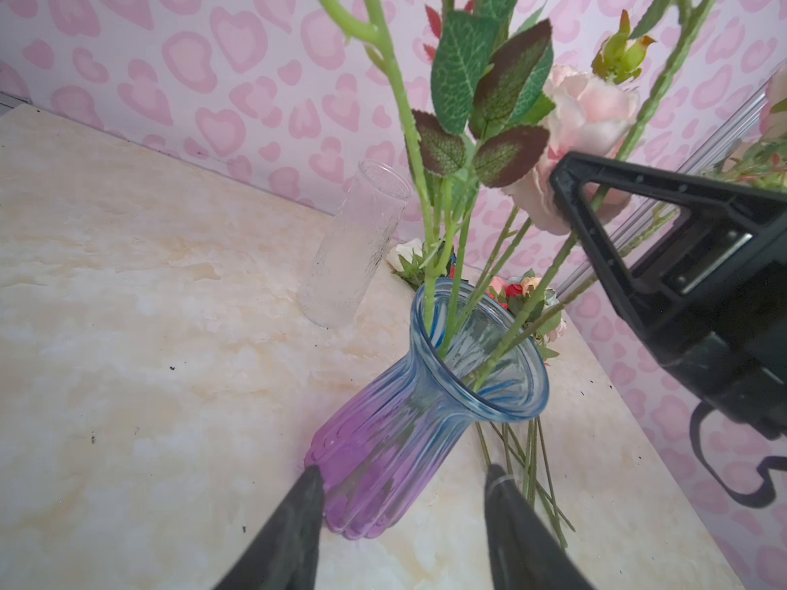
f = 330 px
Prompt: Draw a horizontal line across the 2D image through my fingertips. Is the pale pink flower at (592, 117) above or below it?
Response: above

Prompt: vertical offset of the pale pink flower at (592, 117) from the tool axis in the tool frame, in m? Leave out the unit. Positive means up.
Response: 0.088

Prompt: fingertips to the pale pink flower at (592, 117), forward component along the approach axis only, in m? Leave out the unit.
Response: 0.115

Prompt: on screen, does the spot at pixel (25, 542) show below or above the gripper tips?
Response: below

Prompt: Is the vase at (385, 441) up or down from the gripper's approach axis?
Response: down

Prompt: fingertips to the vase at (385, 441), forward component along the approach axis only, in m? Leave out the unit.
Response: 0.112

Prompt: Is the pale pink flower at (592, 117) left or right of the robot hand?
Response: right

